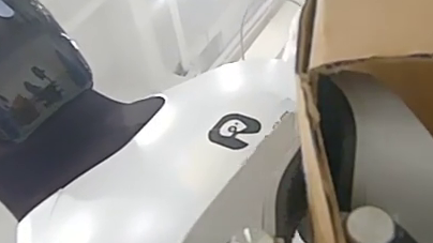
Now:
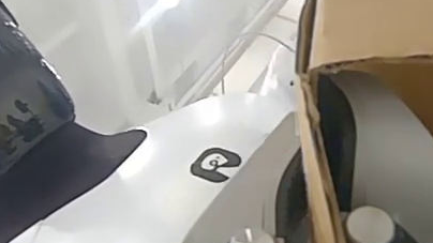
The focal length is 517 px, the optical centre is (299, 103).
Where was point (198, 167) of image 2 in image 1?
[217, 133]
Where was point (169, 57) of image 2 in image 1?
[194, 28]
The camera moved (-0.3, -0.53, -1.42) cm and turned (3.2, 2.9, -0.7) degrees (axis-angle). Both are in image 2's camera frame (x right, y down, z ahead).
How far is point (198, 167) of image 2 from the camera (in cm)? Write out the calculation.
In image 1: (217, 133)
Lens distortion: small
With the camera's turn undone = (217, 133) rotated by (-3.2, -2.9, 0.7) degrees = (189, 161)
Parallax in x = 189 - 198 = -9 px, too small to triangulate
Estimated depth ≈ 36.2 cm
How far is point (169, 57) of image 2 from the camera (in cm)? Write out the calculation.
In image 1: (194, 28)
Lens distortion: small
With the camera's turn undone = (194, 28) rotated by (-3.2, -2.9, 0.7) degrees = (168, 55)
Parallax in y = 55 - 57 = -2 px, too small to triangulate
Estimated depth ≈ 500.7 cm
